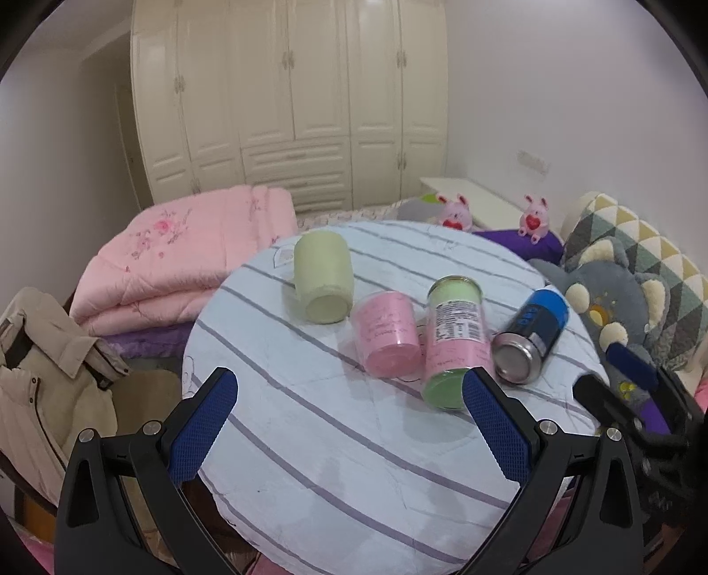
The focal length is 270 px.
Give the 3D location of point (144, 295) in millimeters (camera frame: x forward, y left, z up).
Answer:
(721, 674, -13)

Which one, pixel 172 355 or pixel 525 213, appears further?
pixel 172 355

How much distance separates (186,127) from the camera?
1440 mm

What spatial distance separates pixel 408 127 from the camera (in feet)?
5.799

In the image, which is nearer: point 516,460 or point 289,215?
point 516,460

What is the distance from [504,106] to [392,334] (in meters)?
1.682

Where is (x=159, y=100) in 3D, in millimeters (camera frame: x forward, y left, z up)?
(1235, 1360, 1374)

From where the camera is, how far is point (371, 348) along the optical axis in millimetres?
242

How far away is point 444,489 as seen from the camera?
0.547ft

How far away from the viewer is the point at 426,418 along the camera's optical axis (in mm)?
224

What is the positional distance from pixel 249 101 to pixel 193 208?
37.23 inches

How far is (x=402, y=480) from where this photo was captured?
179mm

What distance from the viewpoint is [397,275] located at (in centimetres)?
40.0

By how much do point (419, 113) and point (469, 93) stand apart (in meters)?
0.436

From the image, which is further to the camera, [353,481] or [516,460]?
[353,481]

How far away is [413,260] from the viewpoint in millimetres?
433

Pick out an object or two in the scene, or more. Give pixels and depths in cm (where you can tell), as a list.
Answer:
- pale green cup (322,277): 30.7 cm
- round striped table (336,442): 21.0 cm
- pink cup (387,332): 24.5 cm
- folded pink quilt (186,252): 81.9 cm
- blue-and-black can (529,335): 21.6 cm
- beige coat (40,376)

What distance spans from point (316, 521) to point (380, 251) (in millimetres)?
396
